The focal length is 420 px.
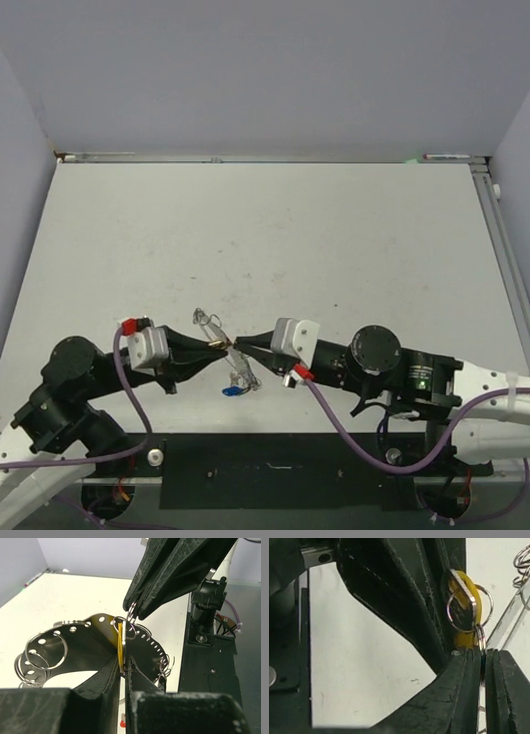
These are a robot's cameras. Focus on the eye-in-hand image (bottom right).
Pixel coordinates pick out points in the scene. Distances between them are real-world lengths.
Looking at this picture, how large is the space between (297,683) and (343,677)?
0.152 ft

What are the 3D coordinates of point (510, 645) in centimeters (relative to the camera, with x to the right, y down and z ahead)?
(14.4, 1.2, 52.9)

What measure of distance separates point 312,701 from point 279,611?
3.92 inches

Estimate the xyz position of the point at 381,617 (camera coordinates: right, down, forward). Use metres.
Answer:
(-0.007, -0.009, 0.209)

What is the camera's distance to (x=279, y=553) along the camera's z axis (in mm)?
382

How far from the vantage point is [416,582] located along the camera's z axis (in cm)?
17.3

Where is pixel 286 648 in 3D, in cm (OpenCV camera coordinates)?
(-11.5, 1.1, 47.7)

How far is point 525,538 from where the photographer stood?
0.653 metres

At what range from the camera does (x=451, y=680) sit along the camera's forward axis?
110 mm

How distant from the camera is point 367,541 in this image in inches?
7.63

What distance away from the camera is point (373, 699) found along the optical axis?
464 millimetres

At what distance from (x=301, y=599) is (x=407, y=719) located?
1.496 feet

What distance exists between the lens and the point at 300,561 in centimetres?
40.1

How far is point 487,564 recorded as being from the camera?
0.604 m

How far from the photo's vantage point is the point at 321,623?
511 millimetres
